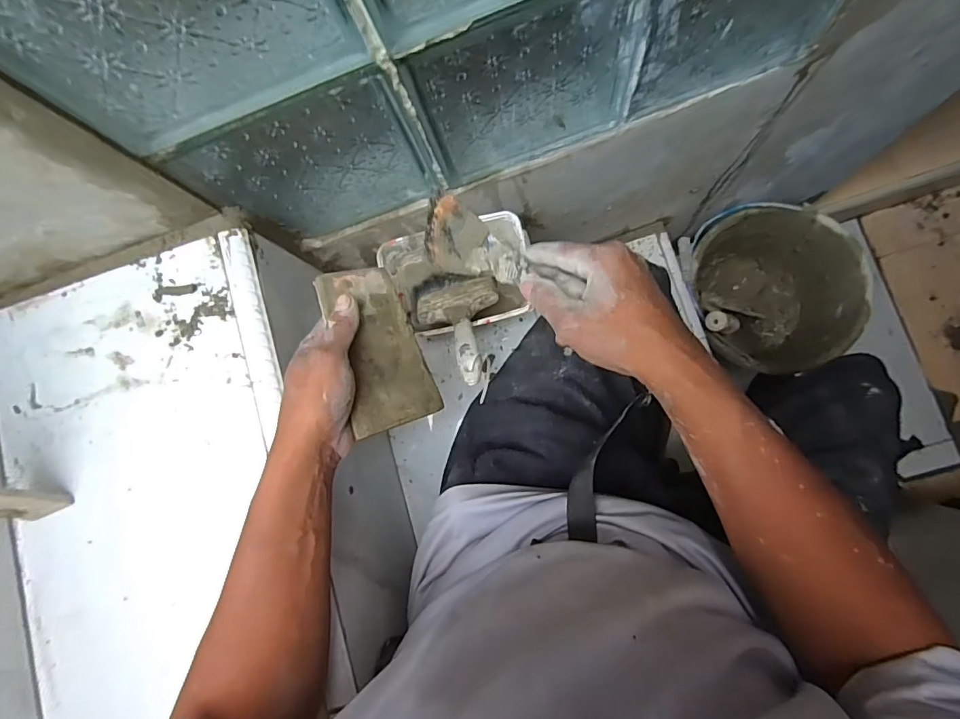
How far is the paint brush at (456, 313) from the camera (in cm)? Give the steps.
Opposite edges: (466, 276), (467, 384)
True size across the view: about 12.1 cm
Size in the image = sqrt((467 - 466)^2 + (384 - 276)^2) = 108 px
Focal length: about 460 px
Distance = focal length * true size / size in the image = 460 * 12.1 / 108 = 51.5 cm
